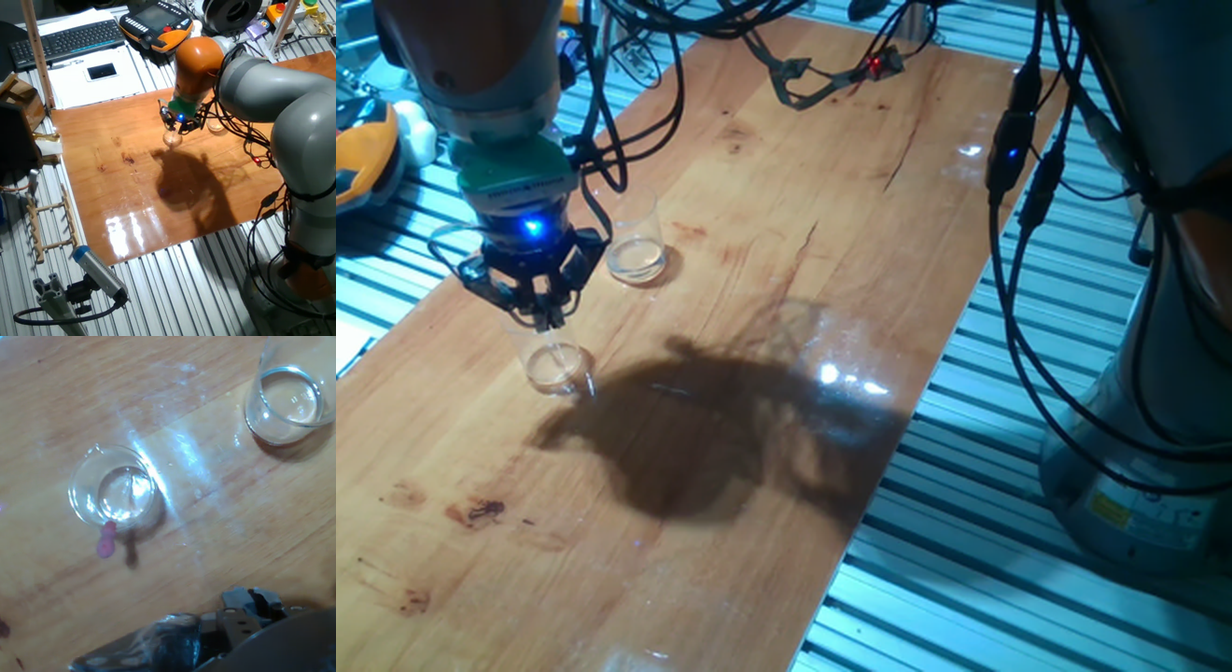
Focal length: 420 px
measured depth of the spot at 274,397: 425 millimetres
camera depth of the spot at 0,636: 434 millimetres
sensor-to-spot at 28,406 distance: 443 millimetres
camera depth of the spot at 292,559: 425 millimetres
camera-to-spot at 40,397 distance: 443 millimetres
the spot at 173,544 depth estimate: 431 millimetres
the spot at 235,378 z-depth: 435 millimetres
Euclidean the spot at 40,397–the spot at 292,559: 308 millimetres
